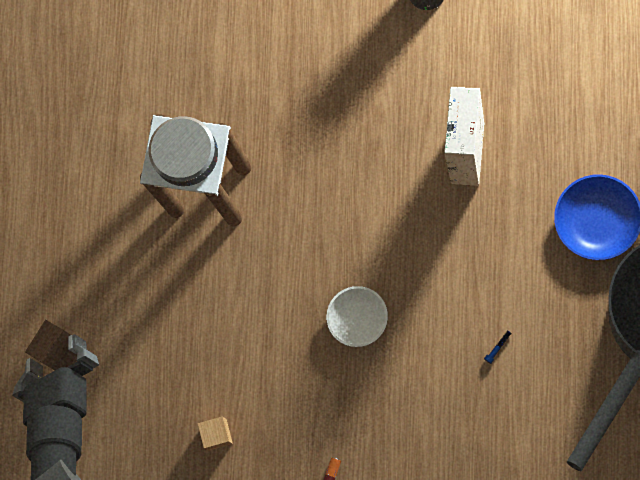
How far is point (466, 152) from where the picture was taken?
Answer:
2.50 m
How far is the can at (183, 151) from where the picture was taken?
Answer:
2.49 m
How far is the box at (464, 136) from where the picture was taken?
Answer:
2.50 m
